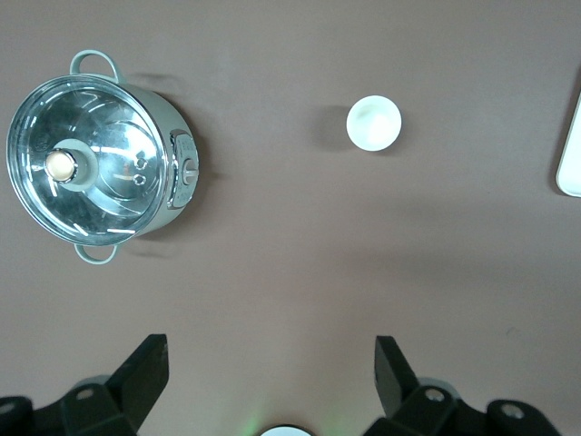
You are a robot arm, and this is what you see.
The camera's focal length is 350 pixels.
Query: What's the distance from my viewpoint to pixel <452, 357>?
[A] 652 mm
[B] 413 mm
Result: A
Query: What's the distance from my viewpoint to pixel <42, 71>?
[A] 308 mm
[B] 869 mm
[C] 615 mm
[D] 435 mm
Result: C
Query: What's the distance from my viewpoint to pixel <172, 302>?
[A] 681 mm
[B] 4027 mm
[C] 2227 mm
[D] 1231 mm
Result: A
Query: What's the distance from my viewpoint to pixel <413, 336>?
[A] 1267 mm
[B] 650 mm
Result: B
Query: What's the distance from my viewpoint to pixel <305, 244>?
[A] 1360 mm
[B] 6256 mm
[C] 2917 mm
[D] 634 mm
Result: D
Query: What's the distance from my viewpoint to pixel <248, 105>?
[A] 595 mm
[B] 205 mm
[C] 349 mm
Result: A
